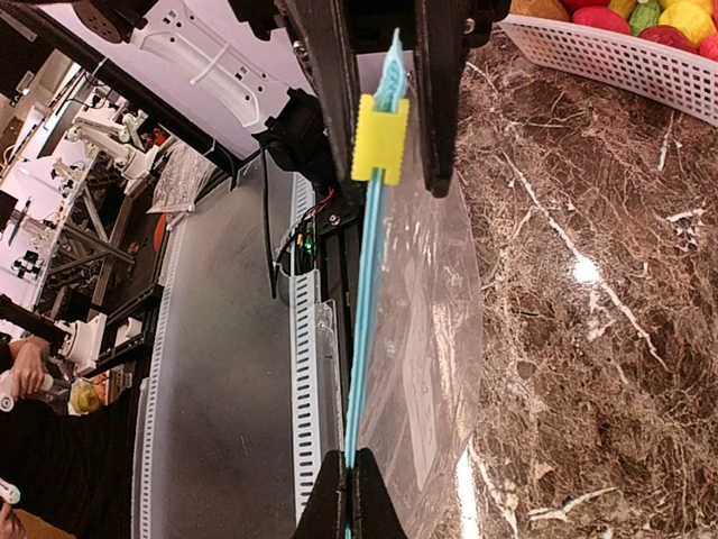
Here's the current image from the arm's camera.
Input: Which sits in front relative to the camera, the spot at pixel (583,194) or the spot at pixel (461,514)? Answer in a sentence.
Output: Between the spot at pixel (583,194) and the spot at pixel (461,514), the lens is nearest to the spot at pixel (461,514).
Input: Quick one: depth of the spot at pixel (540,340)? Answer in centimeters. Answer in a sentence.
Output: Seen from the camera, the spot at pixel (540,340) lies at a depth of 29.2 centimeters.
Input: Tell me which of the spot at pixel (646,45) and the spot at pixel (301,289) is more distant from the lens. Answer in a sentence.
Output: Out of the spot at pixel (646,45) and the spot at pixel (301,289), the one further from the camera is the spot at pixel (301,289).
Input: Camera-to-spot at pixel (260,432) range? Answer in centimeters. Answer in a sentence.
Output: The camera is separated from the spot at pixel (260,432) by 42.7 centimeters.
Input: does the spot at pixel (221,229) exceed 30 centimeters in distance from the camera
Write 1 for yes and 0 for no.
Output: 1
